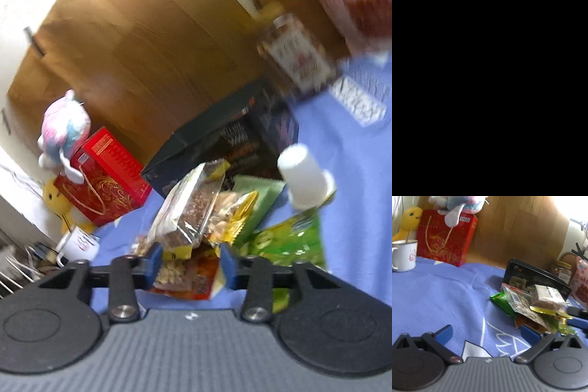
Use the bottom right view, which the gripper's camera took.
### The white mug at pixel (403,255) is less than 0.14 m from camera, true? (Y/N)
N.

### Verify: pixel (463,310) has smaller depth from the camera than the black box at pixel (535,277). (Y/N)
Y.

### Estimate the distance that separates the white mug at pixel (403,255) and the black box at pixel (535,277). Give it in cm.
35.0

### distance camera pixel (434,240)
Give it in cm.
33.0

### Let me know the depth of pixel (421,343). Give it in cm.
7.3

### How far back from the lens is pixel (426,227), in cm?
30.3

